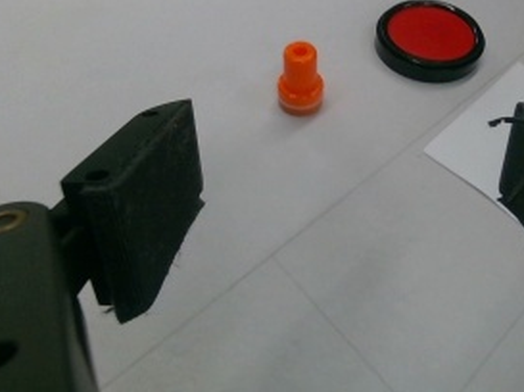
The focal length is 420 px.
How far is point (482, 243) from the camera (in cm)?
19.5
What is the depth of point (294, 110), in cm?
23.1
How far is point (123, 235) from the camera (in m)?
0.073
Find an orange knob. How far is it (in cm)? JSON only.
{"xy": [300, 83], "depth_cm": 22.1}
